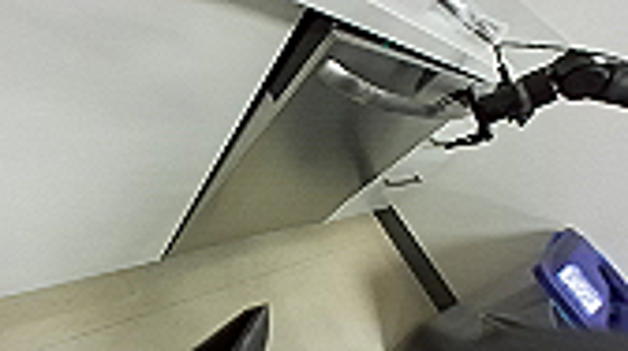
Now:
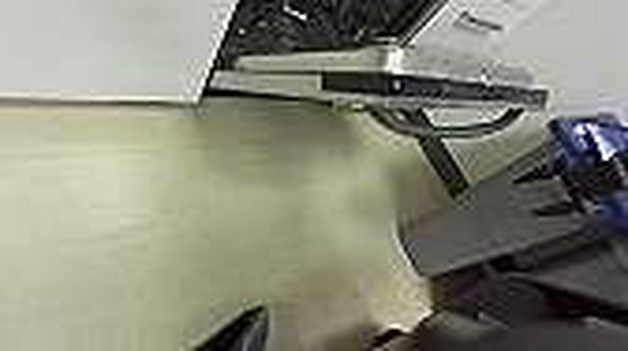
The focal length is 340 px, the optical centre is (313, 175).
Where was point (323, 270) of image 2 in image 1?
out of view
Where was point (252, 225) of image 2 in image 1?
out of view
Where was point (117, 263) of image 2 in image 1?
out of view
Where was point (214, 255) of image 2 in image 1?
out of view
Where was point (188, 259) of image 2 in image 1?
out of view
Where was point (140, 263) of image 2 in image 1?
out of view
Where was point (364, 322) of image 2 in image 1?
out of view
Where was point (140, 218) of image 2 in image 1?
out of view
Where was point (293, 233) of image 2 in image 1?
out of view
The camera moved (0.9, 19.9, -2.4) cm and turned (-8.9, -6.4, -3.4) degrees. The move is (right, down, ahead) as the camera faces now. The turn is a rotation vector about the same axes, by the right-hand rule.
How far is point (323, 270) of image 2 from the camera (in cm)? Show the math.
Match in image 1: out of view, so can't triangulate
Depth by eye ≈ 104.1 cm
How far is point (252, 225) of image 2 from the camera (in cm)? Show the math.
Match in image 1: out of view, so can't triangulate
Depth by eye ≈ 99.1 cm
